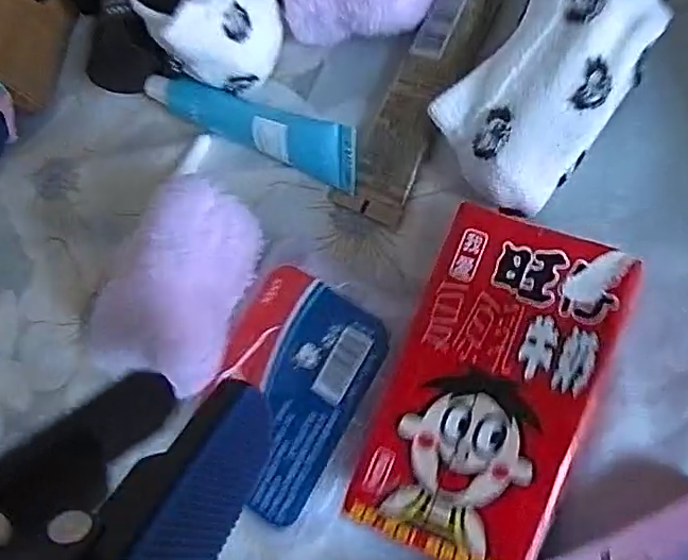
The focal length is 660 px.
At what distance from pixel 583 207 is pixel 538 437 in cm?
5.5

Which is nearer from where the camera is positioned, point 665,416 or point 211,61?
point 665,416

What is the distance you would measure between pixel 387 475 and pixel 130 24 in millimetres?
170

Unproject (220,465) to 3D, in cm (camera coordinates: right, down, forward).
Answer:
(-2.0, 2.9, 9.9)

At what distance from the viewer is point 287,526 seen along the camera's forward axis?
0.532 ft

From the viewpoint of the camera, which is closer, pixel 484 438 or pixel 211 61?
pixel 484 438

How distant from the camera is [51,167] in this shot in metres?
0.231

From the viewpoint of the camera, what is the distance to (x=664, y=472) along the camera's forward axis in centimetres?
12.7

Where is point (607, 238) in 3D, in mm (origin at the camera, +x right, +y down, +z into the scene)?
(60, -9, 141)

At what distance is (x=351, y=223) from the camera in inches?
6.92

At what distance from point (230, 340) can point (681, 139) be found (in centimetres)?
12.5

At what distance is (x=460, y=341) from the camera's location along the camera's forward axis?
0.478 feet

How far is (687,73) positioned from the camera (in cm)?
13.7

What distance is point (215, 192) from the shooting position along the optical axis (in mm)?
178

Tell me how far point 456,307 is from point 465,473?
3.8 centimetres

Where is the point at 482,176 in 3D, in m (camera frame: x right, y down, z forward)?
(0.033, -0.024, 0.152)

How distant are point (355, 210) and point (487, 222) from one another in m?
0.041

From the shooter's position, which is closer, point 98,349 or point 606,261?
point 606,261

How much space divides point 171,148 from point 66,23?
0.356 feet

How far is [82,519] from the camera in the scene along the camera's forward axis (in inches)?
3.18

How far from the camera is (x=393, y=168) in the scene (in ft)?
0.565
